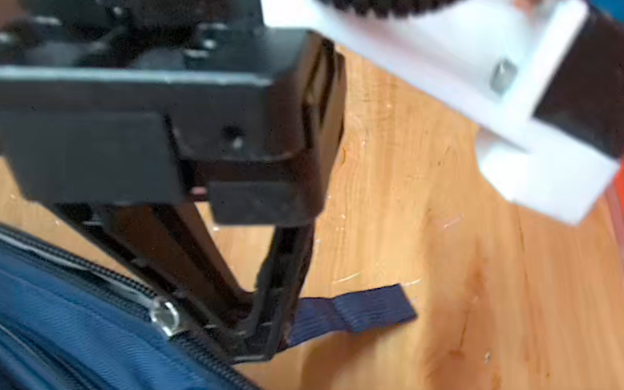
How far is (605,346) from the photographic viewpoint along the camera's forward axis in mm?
346

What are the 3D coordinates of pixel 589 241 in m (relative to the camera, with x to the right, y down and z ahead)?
(0.225, 0.034, 0.402)

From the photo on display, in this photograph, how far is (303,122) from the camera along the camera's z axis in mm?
104

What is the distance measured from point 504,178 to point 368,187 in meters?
0.274

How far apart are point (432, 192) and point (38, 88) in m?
0.329

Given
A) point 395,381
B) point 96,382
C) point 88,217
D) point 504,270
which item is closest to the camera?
point 88,217

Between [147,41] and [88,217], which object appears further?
[88,217]

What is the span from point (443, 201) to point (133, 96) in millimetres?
327

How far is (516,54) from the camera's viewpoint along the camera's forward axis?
10.6 cm

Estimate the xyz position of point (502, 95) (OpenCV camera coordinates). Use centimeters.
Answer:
(3.9, -2.0, 10.9)

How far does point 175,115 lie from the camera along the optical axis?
9.9 cm

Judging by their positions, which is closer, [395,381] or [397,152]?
[395,381]

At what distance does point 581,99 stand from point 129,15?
88mm

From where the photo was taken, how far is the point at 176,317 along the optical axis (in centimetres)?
18.2

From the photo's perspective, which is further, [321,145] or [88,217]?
[88,217]

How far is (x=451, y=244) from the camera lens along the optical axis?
377 mm

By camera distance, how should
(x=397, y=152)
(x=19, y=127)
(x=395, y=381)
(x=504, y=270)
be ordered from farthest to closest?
1. (x=397, y=152)
2. (x=504, y=270)
3. (x=395, y=381)
4. (x=19, y=127)

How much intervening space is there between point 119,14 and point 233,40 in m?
0.023

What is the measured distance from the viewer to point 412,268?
14.17 inches

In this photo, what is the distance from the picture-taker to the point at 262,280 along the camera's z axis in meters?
0.164

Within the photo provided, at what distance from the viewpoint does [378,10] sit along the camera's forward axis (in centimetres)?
9.3

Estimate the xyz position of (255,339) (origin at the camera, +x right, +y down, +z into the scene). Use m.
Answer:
(-0.016, 0.043, 0.178)
